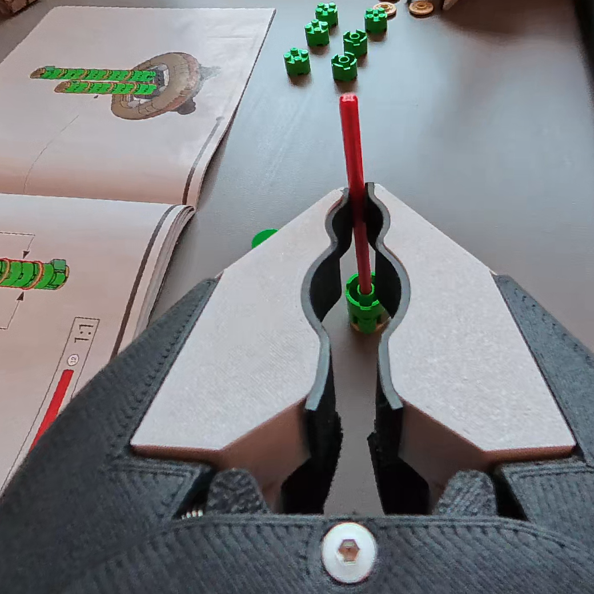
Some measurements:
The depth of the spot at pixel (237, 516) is 0.063 metres.
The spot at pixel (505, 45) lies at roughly 0.265 metres from the camera.
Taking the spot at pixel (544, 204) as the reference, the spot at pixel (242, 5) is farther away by 0.128 metres.
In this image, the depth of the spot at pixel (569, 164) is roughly 0.211 metres.
